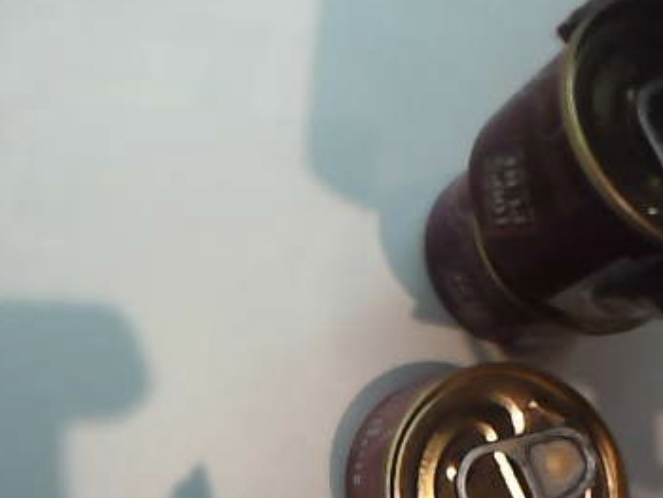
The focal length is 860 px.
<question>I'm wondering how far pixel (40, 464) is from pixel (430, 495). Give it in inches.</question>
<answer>That's roughly 3.5 in.</answer>
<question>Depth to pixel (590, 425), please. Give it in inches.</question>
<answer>I'd say 7.5 in.</answer>
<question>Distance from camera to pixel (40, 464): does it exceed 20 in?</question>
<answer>no</answer>
